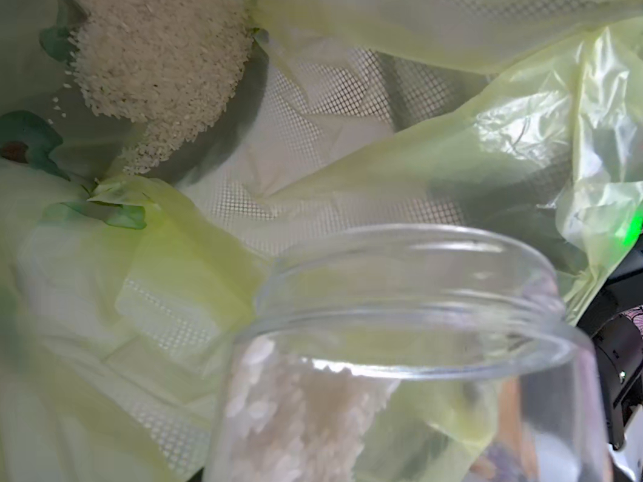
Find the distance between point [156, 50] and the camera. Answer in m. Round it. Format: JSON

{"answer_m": 0.27}

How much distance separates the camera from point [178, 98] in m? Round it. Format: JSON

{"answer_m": 0.29}

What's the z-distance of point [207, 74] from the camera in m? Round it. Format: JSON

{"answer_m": 0.29}

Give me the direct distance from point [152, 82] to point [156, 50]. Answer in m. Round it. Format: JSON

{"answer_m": 0.02}

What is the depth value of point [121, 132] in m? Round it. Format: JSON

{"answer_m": 0.29}

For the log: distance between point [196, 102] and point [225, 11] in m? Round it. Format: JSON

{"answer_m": 0.06}

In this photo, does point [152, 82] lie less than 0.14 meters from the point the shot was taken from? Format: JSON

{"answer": false}

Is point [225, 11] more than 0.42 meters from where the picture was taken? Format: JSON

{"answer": false}

